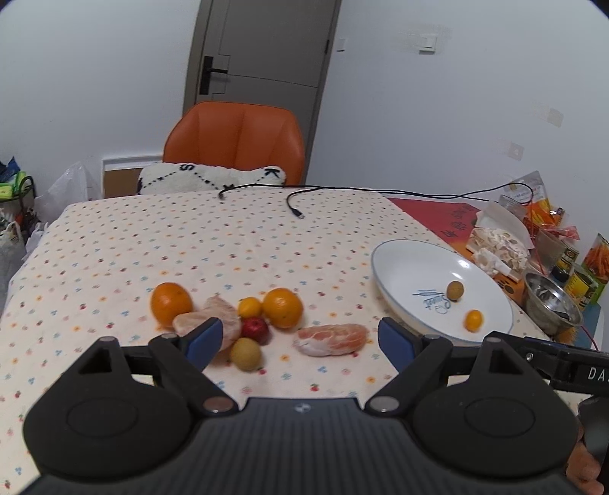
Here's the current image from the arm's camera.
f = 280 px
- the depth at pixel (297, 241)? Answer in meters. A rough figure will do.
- 0.41 m.
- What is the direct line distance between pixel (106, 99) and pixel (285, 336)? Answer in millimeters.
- 1675 mm.
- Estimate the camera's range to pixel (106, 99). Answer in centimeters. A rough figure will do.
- 112 cm.
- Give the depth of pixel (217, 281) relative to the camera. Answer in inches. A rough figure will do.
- 12 in.
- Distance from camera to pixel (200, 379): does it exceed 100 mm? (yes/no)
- No.
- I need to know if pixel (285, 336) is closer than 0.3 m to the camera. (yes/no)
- Yes.
